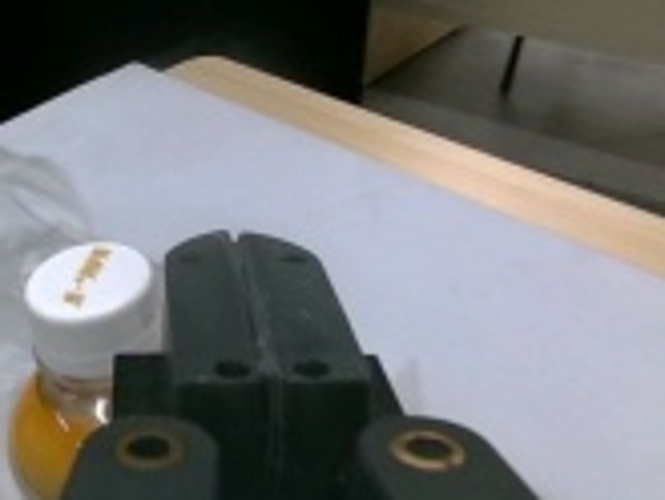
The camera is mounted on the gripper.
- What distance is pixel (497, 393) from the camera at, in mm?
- 390 mm from the camera.
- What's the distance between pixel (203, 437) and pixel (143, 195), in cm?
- It's about 47.2 cm.
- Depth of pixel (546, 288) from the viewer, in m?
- It's 0.447 m away.
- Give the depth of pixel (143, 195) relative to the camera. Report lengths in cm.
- I'd estimate 52.9 cm.
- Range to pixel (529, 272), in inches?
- 18.0 in from the camera.
